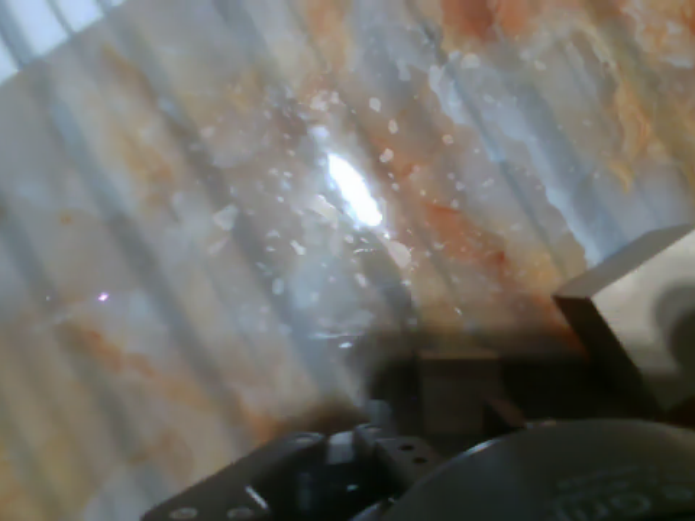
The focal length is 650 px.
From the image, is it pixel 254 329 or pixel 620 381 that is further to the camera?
pixel 254 329

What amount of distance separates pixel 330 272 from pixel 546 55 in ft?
0.430

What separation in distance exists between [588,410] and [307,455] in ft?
0.635

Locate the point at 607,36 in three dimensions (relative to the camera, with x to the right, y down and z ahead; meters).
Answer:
(0.111, -0.095, 0.284)

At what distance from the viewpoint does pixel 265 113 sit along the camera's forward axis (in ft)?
0.936

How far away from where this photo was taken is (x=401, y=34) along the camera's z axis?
28.5 cm

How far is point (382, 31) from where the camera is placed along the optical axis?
0.935 ft

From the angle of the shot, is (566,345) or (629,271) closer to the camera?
(629,271)

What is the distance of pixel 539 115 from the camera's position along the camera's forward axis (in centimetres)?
28.5

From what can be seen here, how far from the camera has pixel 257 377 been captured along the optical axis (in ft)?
0.940

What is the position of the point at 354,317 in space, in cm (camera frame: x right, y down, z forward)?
(0.3, 2.5, 28.6)

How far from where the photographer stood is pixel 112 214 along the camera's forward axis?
28.6 cm

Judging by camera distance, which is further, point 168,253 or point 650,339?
point 168,253

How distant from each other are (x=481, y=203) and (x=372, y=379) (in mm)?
90

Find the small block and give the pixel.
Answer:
(456, 390)

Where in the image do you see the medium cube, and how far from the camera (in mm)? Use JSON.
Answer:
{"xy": [674, 313], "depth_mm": 237}

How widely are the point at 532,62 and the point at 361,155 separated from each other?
0.083 meters

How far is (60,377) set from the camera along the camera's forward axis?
28.7 cm

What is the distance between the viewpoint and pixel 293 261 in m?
0.286
